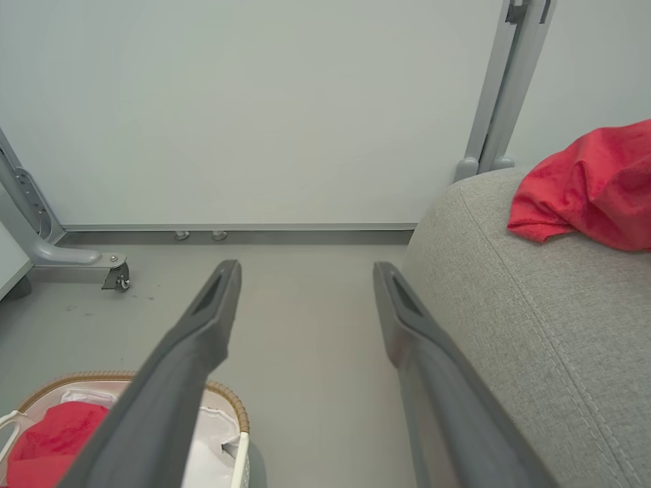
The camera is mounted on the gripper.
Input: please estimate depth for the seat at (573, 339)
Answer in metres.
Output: That's 0.234 m.
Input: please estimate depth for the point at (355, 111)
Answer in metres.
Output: That's 0.614 m.
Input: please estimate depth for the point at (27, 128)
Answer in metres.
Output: That's 0.607 m.
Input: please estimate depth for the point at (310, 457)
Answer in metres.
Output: That's 0.463 m.
